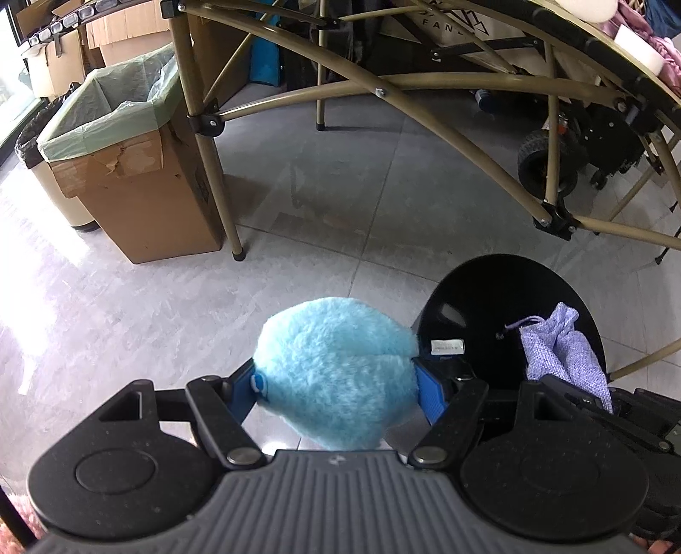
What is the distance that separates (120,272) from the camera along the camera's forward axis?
0.553 m

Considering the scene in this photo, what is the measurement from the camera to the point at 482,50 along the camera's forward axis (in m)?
0.492

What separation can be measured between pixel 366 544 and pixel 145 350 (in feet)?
1.894

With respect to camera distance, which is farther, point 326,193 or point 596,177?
point 596,177

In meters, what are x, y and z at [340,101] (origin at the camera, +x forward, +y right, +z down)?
(0.828, 0.006, -0.537)

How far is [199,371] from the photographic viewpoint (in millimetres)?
481

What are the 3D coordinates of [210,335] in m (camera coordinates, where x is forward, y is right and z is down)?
(0.510, -0.221, 0.088)

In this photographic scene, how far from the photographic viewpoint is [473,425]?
7.0 centimetres

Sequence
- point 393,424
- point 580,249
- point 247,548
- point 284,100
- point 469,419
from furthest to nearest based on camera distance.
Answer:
point 580,249 > point 284,100 > point 393,424 > point 469,419 > point 247,548

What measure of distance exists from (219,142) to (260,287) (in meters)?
0.443

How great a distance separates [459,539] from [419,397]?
94 mm

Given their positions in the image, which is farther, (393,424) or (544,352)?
(544,352)

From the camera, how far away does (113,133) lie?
285 mm

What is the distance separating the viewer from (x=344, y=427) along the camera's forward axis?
0.116 meters

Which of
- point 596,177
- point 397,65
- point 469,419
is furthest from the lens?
point 397,65

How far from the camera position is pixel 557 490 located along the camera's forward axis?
0.040 m

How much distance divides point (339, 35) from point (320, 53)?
1.688 ft

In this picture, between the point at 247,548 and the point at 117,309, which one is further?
the point at 117,309

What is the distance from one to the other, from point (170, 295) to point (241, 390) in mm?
510

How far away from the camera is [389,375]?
0.124 metres

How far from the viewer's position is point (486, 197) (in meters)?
0.687

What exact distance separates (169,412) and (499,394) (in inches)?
4.20

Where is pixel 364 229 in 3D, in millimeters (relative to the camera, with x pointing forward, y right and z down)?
(622, 50, -108)
